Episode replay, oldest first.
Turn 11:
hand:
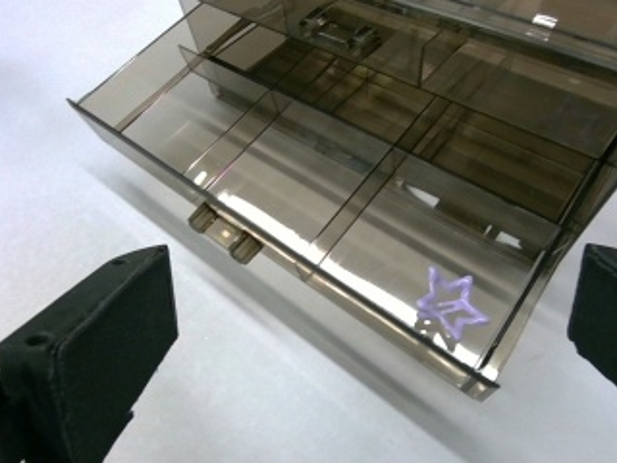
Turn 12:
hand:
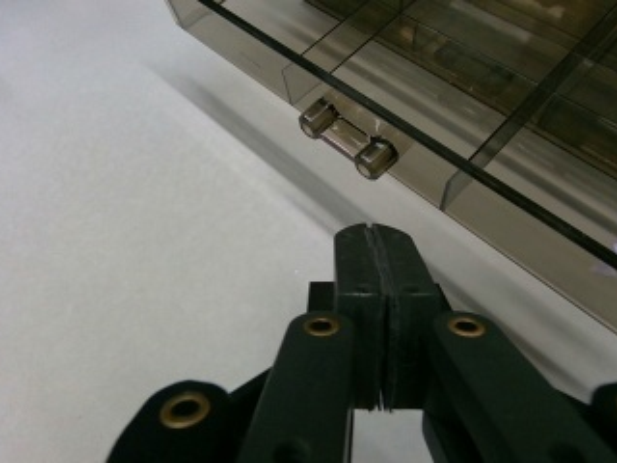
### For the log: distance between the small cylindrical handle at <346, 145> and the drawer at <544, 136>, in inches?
4.1

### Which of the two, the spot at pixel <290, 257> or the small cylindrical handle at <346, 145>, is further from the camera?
spot at pixel <290, 257>

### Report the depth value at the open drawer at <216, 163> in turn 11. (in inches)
10.2

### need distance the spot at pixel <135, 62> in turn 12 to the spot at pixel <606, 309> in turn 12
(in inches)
9.5

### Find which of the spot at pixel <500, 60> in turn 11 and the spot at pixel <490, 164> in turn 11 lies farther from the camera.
spot at pixel <490, 164> in turn 11

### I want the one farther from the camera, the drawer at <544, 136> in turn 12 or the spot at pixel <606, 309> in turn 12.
drawer at <544, 136> in turn 12

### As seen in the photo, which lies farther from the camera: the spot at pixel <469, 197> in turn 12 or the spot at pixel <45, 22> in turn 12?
spot at pixel <45, 22> in turn 12

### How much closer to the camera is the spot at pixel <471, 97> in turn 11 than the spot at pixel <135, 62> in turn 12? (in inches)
3.1

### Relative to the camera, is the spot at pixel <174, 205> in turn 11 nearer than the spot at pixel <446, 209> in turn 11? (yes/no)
No

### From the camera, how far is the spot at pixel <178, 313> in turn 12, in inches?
6.2

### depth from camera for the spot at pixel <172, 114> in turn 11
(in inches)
11.4

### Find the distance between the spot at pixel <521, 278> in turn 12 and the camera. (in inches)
5.9

